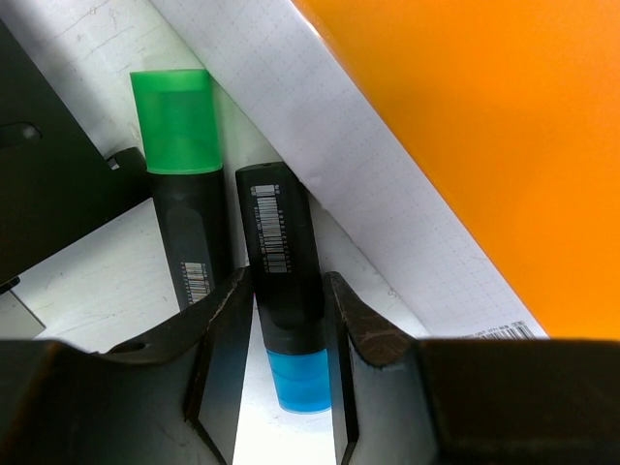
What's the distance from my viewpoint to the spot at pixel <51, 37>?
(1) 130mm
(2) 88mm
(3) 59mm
(1) 130mm
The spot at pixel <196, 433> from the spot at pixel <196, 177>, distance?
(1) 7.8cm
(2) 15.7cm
(1) 7.8cm
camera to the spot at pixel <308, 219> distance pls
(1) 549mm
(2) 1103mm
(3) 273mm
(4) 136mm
(4) 136mm
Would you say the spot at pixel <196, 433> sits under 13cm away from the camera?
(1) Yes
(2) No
(1) Yes
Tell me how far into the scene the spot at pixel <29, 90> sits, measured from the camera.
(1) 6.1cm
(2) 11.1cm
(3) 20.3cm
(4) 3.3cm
(2) 11.1cm
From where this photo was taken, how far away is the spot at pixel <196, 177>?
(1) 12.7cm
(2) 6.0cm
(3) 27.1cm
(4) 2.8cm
(1) 12.7cm
